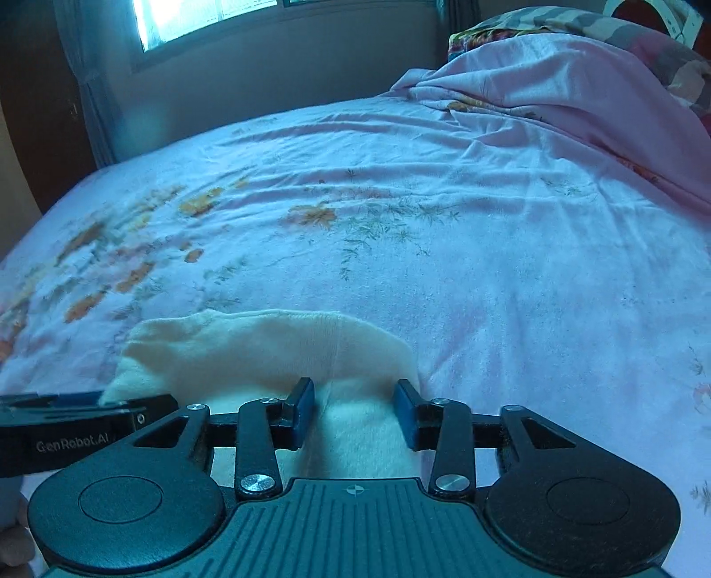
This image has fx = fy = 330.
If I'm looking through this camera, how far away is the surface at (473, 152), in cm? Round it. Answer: about 39 centimetres
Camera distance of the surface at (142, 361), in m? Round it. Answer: about 0.16 metres
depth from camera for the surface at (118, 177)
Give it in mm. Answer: about 735 millimetres
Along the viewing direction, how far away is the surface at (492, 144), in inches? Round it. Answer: about 16 inches
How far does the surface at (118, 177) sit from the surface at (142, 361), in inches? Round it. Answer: about 36 inches
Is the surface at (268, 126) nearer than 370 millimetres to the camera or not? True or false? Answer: false
